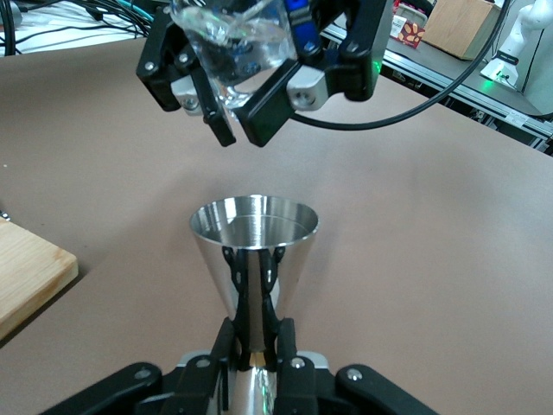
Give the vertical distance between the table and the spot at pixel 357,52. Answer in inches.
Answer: The spot at pixel 357,52 is 7.3 inches above the table.
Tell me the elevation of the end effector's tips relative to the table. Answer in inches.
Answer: The tool tip's height over the table is 2.7 inches.
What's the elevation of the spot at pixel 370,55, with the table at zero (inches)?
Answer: Relative to the table, the height of the spot at pixel 370,55 is 7.4 inches.
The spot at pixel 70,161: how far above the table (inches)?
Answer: The spot at pixel 70,161 is 0.0 inches above the table.
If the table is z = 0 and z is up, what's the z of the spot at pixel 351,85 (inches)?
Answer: Measured up from the table, the spot at pixel 351,85 is at 6.7 inches.
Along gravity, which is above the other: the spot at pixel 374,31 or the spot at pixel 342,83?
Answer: Of the spot at pixel 374,31 and the spot at pixel 342,83, the spot at pixel 374,31 is higher.
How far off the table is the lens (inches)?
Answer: The lens's height over the table is 8.5 inches.
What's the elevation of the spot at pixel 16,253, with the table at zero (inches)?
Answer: The spot at pixel 16,253 is 0.7 inches above the table.
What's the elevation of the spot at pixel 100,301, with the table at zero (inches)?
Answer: Measured up from the table, the spot at pixel 100,301 is at 0.0 inches.
